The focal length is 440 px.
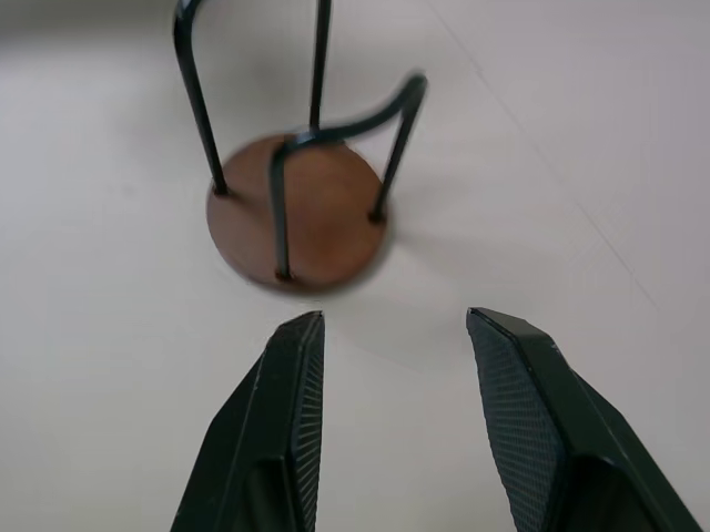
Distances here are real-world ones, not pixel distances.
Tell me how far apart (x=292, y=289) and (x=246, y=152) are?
0.088 metres

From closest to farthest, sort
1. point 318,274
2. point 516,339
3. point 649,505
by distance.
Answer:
1. point 649,505
2. point 516,339
3. point 318,274

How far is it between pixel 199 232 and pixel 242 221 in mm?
24

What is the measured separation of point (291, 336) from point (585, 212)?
26.9cm

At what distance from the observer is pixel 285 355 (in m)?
0.076

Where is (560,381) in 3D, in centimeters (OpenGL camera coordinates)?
(3.3, -1.8, -6.8)

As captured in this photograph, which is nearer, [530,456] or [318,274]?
[530,456]

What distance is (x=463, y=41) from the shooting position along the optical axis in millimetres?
318

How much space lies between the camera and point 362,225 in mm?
251

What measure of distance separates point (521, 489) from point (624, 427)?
0.020 meters

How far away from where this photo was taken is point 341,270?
0.239m

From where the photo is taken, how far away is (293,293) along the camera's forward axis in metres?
0.235

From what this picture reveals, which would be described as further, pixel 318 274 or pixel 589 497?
pixel 318 274

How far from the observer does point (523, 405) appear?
0.071 metres

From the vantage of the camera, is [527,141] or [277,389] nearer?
[277,389]

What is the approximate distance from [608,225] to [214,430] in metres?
0.297

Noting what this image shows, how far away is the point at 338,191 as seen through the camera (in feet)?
0.843

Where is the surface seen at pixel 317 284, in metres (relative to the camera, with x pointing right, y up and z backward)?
(-0.017, -0.010, -0.236)

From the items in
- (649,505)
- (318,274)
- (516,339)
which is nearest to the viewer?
(649,505)

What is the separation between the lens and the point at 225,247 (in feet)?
0.780

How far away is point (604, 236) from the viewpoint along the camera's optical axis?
0.283m

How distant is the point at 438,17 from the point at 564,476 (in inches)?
13.35

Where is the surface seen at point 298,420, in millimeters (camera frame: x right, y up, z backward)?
(-7, -23, -65)
